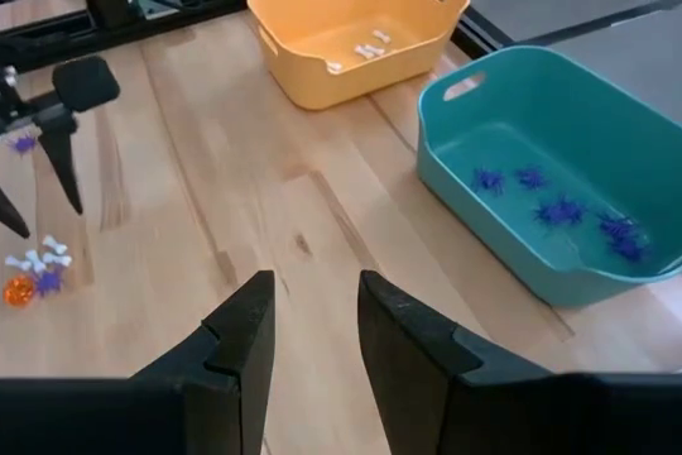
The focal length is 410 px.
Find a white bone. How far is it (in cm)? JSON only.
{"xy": [51, 242], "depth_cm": 36.1}
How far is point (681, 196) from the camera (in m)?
0.299
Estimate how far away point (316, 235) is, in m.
0.350
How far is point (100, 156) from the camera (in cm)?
41.7
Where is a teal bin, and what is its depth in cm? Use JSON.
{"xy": [544, 119], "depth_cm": 36.9}
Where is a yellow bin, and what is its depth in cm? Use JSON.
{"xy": [311, 30], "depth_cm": 48.7}
